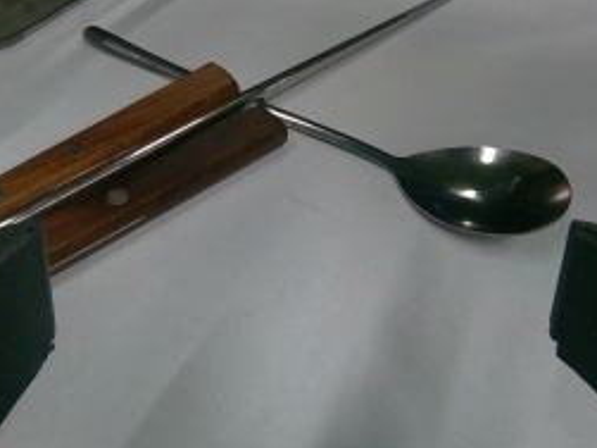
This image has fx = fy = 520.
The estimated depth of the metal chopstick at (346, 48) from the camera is 22 cm.
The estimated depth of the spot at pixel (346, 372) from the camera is 14 cm.
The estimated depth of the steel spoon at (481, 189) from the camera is 17 cm.
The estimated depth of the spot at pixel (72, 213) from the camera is 14 cm.
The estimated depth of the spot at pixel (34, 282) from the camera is 8 cm.
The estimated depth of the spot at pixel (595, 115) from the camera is 21 cm.
